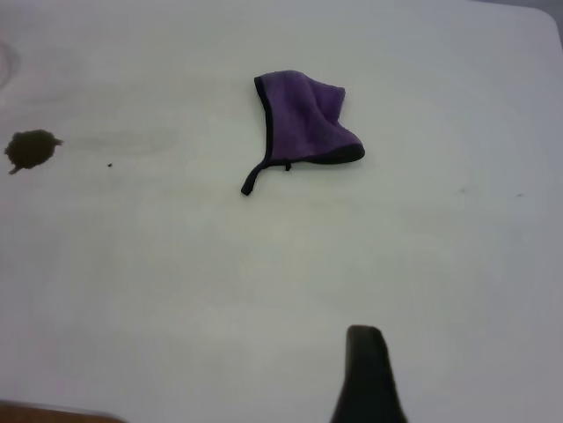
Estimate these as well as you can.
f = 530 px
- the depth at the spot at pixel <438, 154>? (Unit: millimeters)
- approx. 586 mm
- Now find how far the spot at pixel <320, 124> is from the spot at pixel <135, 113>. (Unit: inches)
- approx. 8.2 in
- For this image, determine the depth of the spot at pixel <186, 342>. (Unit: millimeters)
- approx. 472 mm
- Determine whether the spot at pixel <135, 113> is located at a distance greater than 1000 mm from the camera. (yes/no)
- no
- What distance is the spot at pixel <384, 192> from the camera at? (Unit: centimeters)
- approx. 55.9 cm
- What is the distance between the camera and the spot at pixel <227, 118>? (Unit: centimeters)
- approx. 60.2 cm
